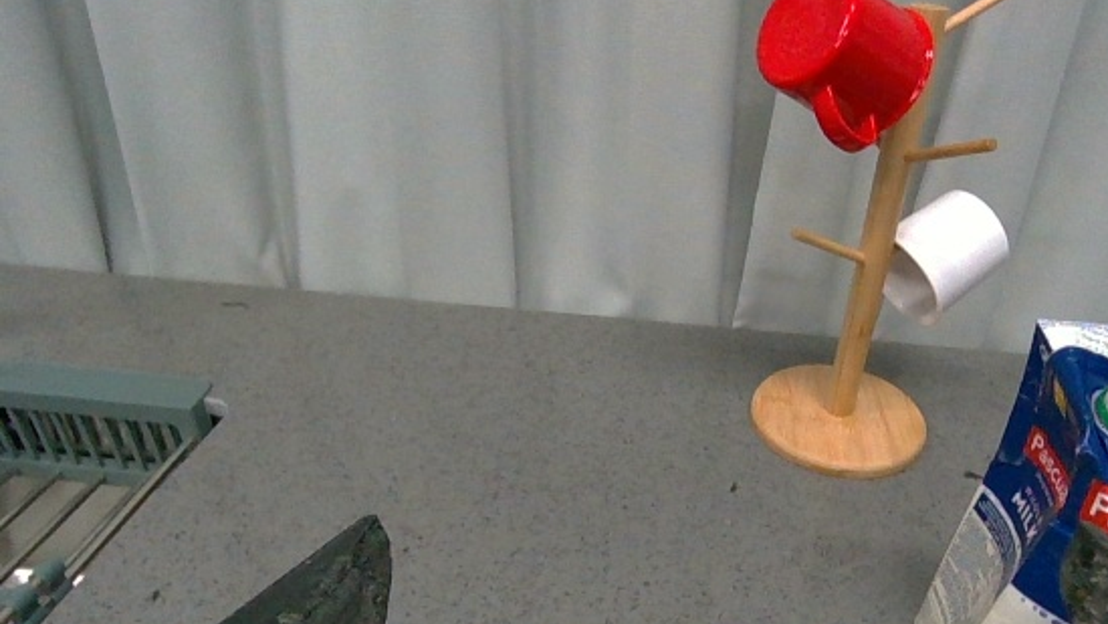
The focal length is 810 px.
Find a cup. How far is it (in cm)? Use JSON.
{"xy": [850, 53], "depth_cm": 40.1}
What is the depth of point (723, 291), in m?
0.717
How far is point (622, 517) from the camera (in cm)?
51.1
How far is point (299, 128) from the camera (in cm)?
66.4
